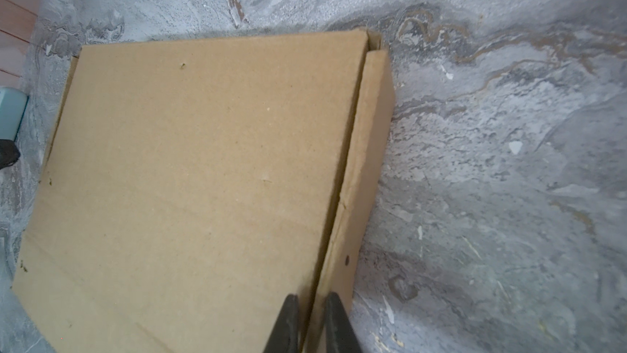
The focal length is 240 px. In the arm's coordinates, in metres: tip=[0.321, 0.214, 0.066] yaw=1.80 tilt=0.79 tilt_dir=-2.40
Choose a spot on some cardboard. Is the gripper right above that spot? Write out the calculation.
Cardboard: pixel (215, 150)
Spot straight below the gripper: (308, 306)
Offset right in the picture ≈ -0.053 m
Offset up in the picture ≈ 0.065 m
Picture right, in the arm's axes = (cos(yaw), sin(yaw)) = (cos(1.80), sin(1.80)) = (-0.227, 0.974)
Picture up, in the arm's axes = (-sin(yaw), cos(yaw)) = (-0.974, -0.227)
Move = offset right · picture right + offset up · picture up = -0.053 · (-0.227, 0.974) + 0.065 · (-0.974, -0.227) = (-0.051, -0.066) m
New position = tip + move = (0.321, 0.214) + (-0.051, -0.066) = (0.270, 0.148) m
Length of the move = √((-0.051)² + (-0.066)²) = 0.083 m
Lined up (within 0.02 m)? 0.083 ≥ 0.02, so no
